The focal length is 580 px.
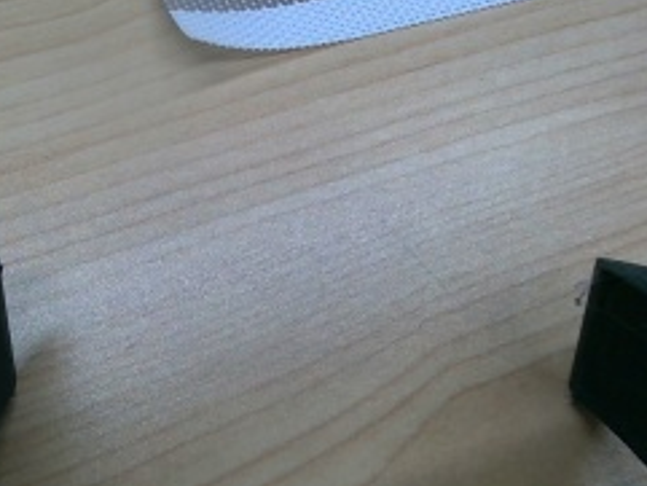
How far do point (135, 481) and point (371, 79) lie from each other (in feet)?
0.310

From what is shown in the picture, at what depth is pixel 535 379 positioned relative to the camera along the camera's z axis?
106mm

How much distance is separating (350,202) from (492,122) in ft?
0.124

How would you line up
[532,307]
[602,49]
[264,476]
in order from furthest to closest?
[602,49] > [532,307] > [264,476]

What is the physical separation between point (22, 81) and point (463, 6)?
10.3cm

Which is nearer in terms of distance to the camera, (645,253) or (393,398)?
(393,398)

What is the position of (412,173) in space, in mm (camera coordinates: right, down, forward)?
(17, -14, 122)

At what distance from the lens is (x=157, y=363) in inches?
3.83

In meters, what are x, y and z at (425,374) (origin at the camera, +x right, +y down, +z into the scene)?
(0.017, 0.023, 0.104)

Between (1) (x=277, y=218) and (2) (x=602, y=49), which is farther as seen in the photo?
(2) (x=602, y=49)

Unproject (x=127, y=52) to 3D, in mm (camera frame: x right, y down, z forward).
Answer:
(-44, -43, 126)

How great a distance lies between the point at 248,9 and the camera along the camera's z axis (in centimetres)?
13.5

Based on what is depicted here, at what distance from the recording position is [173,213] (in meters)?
0.110

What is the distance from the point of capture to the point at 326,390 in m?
0.100

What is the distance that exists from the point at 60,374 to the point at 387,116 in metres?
0.083

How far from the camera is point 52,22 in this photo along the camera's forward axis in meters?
0.127

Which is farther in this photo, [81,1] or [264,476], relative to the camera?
[81,1]

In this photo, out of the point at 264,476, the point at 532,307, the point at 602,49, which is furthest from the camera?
the point at 602,49

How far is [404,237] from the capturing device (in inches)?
4.54

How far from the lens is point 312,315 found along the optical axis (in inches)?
4.15

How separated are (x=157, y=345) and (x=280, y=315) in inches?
0.88

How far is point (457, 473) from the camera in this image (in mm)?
97

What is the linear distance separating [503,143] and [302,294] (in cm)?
5.5
